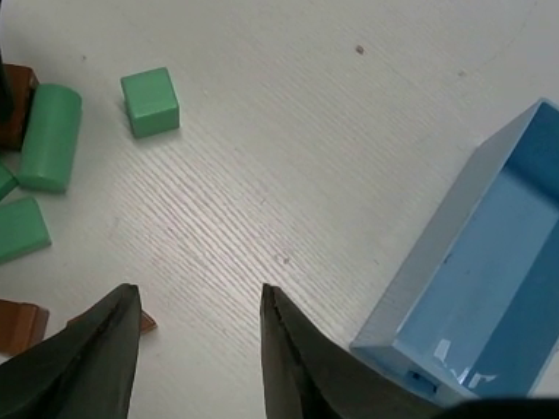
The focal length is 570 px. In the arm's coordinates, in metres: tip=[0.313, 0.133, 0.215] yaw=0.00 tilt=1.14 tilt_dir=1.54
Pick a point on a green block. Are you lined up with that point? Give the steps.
Green block: at (10, 231)
Going straight down, the gripper lands at: (189, 345)
Error right in the image ≈ -0.107 m
Error up in the image ≈ 0.064 m
Image right, in the arm's axes = (cos(yaw), sin(yaw)) = (cos(0.00), sin(0.00)) = (1.000, 0.000)
Image up, in the arm's axes = (-sin(yaw), cos(yaw)) = (0.000, 1.000)
Move = error right * image right + error up * image up = -0.107 * (1.000, 0.000) + 0.064 * (0.000, 1.000) = (-0.107, 0.064) m
Target = tip + move = (0.313, 0.133) + (-0.107, 0.064) = (0.206, 0.197) m
Distance to move = sqrt((-0.107)^2 + 0.064^2) = 0.125 m
Lined up (within 0.02 m)? 0.125 >= 0.02, so no
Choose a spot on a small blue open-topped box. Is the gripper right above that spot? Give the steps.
Small blue open-topped box: at (472, 318)
Going straight down, the gripper lands at: (189, 345)
Error right in the image ≈ 0.178 m
Error up in the image ≈ 0.018 m
Image right, in the arm's axes = (cos(yaw), sin(yaw)) = (cos(0.00), sin(0.00)) = (1.000, 0.000)
Image up, in the arm's axes = (-sin(yaw), cos(yaw)) = (0.000, 1.000)
Move = error right * image right + error up * image up = 0.178 * (1.000, 0.000) + 0.018 * (0.000, 1.000) = (0.178, 0.018) m
Target = tip + move = (0.313, 0.133) + (0.178, 0.018) = (0.491, 0.151) m
Distance to move = sqrt(0.178^2 + 0.018^2) = 0.179 m
Lined up (within 0.02 m)? 0.179 >= 0.02, so no
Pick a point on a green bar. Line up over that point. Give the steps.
Green bar: at (50, 146)
Going straight down, the gripper lands at: (189, 345)
Error right in the image ≈ -0.085 m
Error up in the image ≈ 0.113 m
Image right, in the arm's axes = (cos(yaw), sin(yaw)) = (cos(0.00), sin(0.00)) = (1.000, 0.000)
Image up, in the arm's axes = (-sin(yaw), cos(yaw)) = (0.000, 1.000)
Move = error right * image right + error up * image up = -0.085 * (1.000, 0.000) + 0.113 * (0.000, 1.000) = (-0.085, 0.113) m
Target = tip + move = (0.313, 0.133) + (-0.085, 0.113) = (0.228, 0.246) m
Distance to move = sqrt((-0.085)^2 + 0.113^2) = 0.141 m
Already lined up (within 0.02 m)? 0.141 >= 0.02, so no
